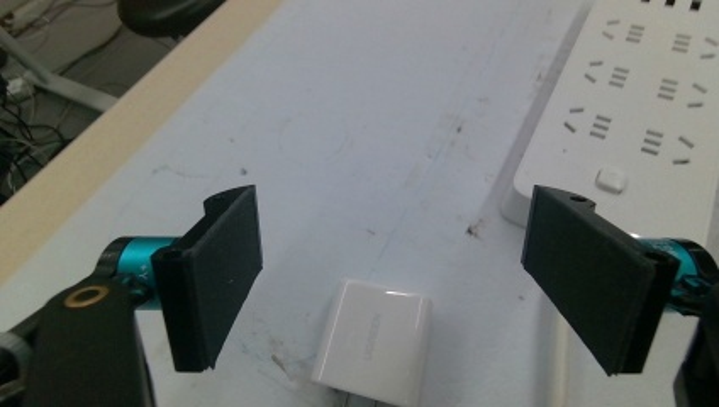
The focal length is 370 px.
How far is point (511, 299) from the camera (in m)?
0.192
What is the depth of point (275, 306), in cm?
20.7
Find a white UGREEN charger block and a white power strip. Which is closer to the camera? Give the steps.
White UGREEN charger block: pixel (373, 348), depth ~ 16.2 cm
White power strip: pixel (623, 148), depth ~ 19.3 cm
Depths: 16.2 < 19.3
Closer to the camera: white UGREEN charger block
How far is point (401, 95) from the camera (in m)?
0.273
